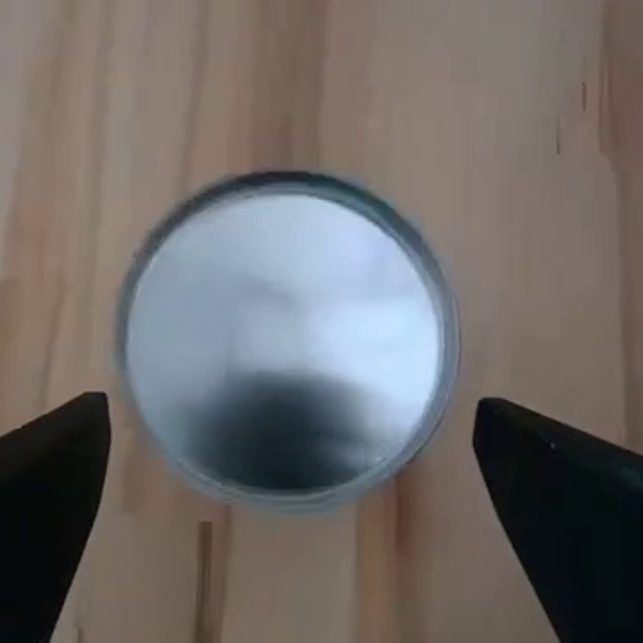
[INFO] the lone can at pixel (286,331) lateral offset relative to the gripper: left: 0.3 cm
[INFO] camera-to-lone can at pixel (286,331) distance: 11.8 cm
